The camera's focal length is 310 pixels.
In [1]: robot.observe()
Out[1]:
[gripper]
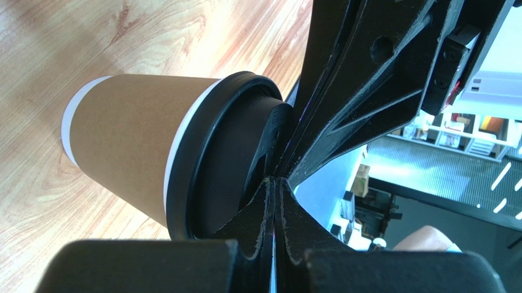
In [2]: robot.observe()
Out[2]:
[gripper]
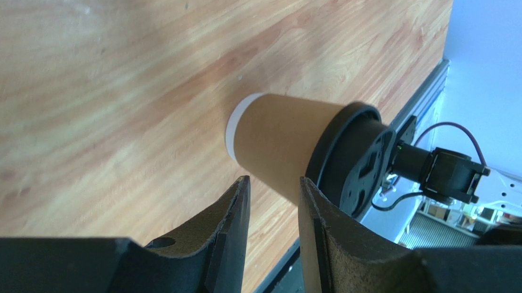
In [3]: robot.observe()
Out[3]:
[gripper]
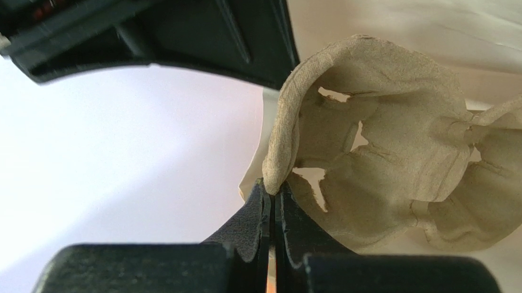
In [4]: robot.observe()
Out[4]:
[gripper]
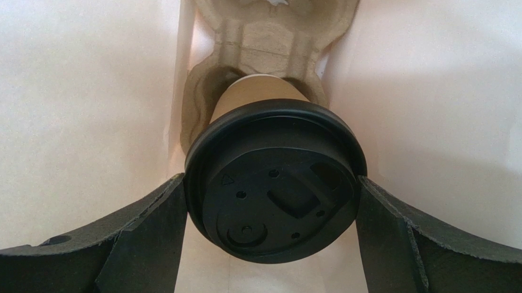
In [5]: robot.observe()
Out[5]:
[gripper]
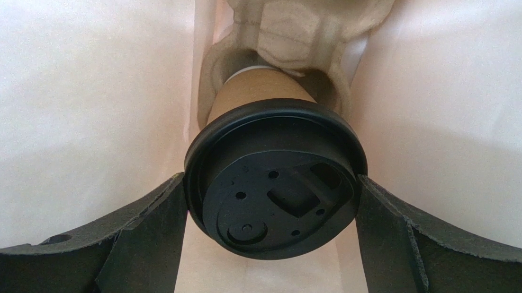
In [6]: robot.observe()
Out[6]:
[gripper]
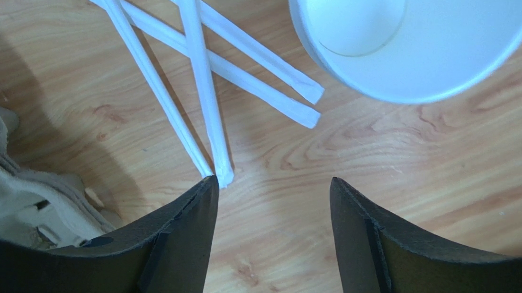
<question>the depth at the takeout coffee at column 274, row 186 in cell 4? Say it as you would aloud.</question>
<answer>Thirteen centimetres.</answer>
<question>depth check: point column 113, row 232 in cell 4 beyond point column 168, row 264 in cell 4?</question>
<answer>No.</answer>
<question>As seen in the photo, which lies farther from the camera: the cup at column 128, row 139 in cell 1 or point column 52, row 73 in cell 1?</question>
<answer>Point column 52, row 73 in cell 1.</answer>
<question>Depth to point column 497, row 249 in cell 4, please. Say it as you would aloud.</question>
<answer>Seven centimetres.</answer>
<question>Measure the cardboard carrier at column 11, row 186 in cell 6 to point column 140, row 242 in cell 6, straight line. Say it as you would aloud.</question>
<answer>Eighteen centimetres.</answer>
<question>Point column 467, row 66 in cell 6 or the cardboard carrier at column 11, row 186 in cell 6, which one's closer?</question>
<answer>Point column 467, row 66 in cell 6.</answer>
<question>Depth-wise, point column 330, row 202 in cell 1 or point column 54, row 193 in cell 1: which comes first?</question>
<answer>Point column 54, row 193 in cell 1.</answer>
